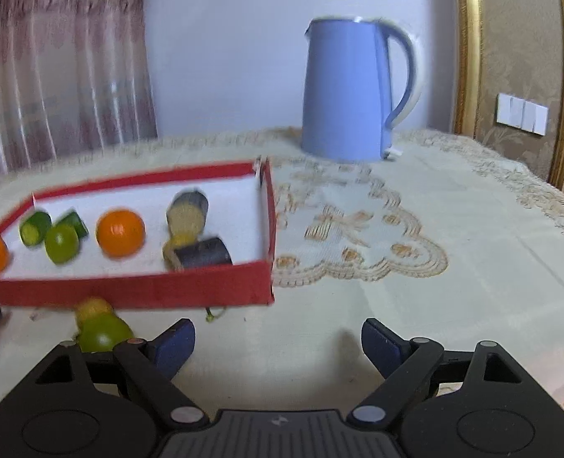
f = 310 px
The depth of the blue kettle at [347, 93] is 16 in.
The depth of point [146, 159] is 20 in.
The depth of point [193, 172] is 13 in.
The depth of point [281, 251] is 10 in.
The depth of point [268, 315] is 7 in.
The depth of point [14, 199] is 16 in.
